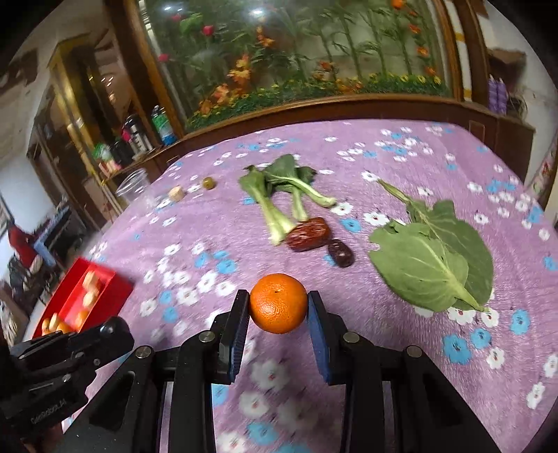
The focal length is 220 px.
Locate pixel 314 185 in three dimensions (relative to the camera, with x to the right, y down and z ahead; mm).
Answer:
(53, -76, 286)

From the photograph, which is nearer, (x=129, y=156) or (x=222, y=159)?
(x=222, y=159)

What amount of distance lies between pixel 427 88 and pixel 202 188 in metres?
1.257

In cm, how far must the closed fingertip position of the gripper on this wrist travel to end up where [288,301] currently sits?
2.4

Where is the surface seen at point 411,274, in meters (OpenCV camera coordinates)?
(0.105, 0.027, 0.141)

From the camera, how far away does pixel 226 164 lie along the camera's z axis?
448mm

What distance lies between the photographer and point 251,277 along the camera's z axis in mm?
198

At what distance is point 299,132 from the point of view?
0.483 m

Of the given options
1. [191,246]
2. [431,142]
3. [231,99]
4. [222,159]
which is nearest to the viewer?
[191,246]

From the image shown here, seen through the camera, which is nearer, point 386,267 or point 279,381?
point 279,381

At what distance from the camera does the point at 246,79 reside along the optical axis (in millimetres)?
965

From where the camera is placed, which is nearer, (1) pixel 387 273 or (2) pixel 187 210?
(1) pixel 387 273

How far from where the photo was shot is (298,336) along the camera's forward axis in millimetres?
145

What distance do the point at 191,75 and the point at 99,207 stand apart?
357.5 cm

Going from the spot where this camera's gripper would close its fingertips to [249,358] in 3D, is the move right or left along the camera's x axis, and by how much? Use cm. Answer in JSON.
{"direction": "left", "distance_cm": 2.1}

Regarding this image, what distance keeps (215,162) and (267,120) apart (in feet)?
2.566

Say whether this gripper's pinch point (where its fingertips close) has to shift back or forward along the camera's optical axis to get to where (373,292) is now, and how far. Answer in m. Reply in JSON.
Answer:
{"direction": "forward", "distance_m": 0.023}

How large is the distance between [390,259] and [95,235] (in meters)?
4.011

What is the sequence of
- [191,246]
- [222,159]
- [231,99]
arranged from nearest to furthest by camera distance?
[191,246], [222,159], [231,99]

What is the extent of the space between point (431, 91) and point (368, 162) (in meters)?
1.073

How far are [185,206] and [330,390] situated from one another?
0.352 metres

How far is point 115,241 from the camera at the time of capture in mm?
363

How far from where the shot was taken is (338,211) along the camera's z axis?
0.233 m

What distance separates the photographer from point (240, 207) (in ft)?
0.966

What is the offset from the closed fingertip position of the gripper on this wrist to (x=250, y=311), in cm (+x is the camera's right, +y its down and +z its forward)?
(-1.5, 0.2, -1.6)

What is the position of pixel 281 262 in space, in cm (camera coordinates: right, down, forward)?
(0.5, 2.1, 20.1)

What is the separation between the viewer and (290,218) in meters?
0.237
